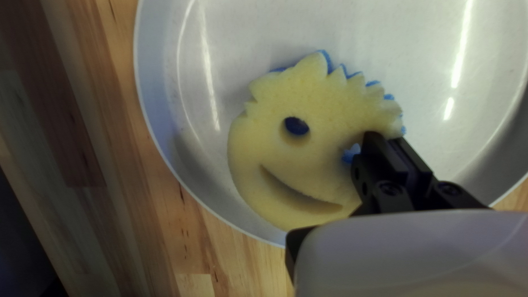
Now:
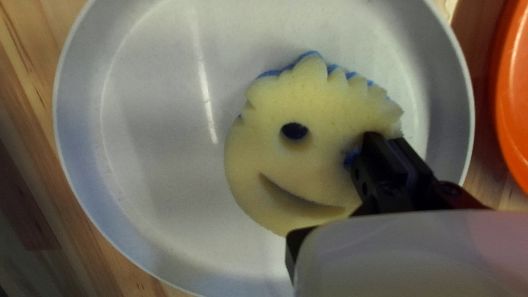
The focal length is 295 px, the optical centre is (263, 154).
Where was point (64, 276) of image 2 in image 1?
[104, 218]
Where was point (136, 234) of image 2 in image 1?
[195, 169]
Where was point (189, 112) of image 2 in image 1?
[274, 26]
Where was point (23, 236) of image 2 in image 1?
[66, 169]
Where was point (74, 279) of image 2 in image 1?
[114, 223]
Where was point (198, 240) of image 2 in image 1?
hidden
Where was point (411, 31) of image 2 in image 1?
out of view
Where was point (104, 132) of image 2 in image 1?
[177, 47]
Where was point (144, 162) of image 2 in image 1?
[215, 85]
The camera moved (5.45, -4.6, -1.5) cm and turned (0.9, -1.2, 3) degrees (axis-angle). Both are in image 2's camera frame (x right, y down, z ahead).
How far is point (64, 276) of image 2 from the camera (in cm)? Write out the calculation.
In image 1: (104, 218)
Lens distortion: small
With the camera's turn undone = (104, 218) rotated by (-0.9, 1.2, -3) degrees = (115, 230)
Shift in x = 115 - 64 = 51 px
Pixels from centre = 115 - 263 = -148 px
Depth = (focal length × move right - pixels from centre × move ahead) / shift = (295 × 5.45 - (-148) × (-1.5)) / 51 = (1607.75 - 222) / 51 = 1385.75 / 51 = 27.2 cm
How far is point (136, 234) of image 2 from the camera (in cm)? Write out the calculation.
In image 1: (195, 169)
Lens distortion: small
With the camera's turn undone = (195, 169) rotated by (-0.9, 1.2, -3) degrees = (202, 177)
Shift in x = 202 - 136 = 66 px
Pixels from centre = 202 - 263 = -61 px
Depth = (focal length × move right - pixels from centre × move ahead) / shift = (295 × 5.45 - (-61) × (-1.5)) / 66 = (1607.75 - 91.5) / 66 = 1516.25 / 66 = 23.0 cm
